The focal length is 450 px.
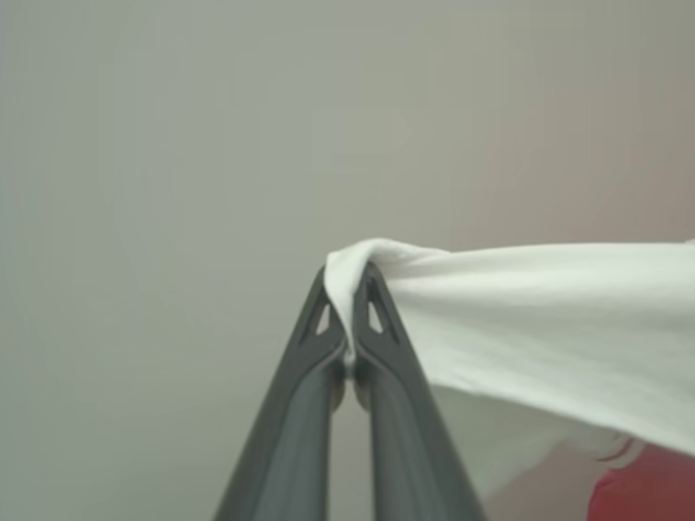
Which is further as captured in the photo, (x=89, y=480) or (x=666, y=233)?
(x=89, y=480)

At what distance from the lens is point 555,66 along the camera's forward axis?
0.823 ft

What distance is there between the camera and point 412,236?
0.925 feet

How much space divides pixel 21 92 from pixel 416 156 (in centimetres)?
22.7

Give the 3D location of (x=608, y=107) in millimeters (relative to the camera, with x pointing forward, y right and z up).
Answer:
(261, 151, 89)

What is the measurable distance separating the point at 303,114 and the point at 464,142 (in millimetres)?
95

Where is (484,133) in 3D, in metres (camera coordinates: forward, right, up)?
(0.262, 0.079, 0.074)

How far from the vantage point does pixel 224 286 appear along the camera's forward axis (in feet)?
0.942

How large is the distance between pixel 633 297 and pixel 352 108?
0.184m

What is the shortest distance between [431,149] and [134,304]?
212mm

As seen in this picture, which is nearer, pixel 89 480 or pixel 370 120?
pixel 370 120

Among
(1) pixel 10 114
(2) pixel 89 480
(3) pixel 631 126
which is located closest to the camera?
(1) pixel 10 114

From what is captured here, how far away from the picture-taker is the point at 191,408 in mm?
320

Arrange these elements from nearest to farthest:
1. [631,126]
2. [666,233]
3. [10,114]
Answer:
1. [10,114]
2. [631,126]
3. [666,233]

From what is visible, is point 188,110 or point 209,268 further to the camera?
point 209,268

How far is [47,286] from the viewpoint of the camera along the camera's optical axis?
11.04 inches

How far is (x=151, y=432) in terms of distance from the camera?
12.86 inches

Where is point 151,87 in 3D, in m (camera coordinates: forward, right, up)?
(0.241, -0.109, 0.096)

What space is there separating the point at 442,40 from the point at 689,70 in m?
0.145

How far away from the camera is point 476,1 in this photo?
23.7 cm

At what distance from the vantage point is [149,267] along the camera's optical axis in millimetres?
280

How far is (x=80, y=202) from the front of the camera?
262mm
